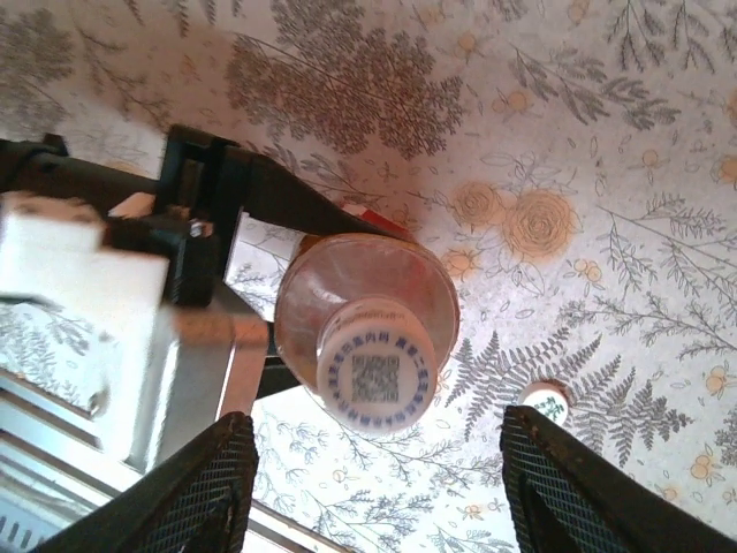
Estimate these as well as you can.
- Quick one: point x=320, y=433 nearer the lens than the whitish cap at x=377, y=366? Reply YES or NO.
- NO
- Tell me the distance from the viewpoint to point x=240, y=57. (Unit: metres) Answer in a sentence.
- Along the camera's viewing axis, point x=240, y=57 is 0.288 m out.
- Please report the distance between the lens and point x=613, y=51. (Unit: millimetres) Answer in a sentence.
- Point x=613, y=51 appears at a camera distance of 268 mm.
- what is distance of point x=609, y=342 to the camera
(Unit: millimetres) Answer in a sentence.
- The range from the camera to point x=609, y=342 is 288 mm.
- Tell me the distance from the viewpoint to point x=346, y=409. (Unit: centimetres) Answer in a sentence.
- From the viewpoint of this photo, point x=346, y=409 is 11.0 cm away.
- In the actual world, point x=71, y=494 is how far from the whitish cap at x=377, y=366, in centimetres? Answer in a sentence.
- The distance from point x=71, y=494 to the whitish cap at x=377, y=366 is 34.4 cm.
